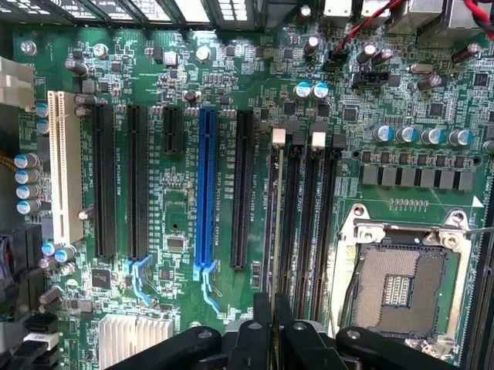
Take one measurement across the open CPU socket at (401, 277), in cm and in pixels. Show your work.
True span ~ 7.9 cm
Endpoints: (331, 267), (464, 286)
Span in pixels = sqrt((464 - 331)**2 + (286 - 267)**2) = 134 px
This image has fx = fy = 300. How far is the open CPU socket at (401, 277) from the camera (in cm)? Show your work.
Depth = focal length * true span / span in pixels = 300 * 7.9 / 134 = 17.7 cm
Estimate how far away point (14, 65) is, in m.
0.160
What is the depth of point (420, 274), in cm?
17.7
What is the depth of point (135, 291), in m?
0.174
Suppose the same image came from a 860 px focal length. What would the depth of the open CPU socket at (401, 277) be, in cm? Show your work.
Depth = focal length * true span / span in pixels = 860 * 7.9 / 134 = 50.7 cm
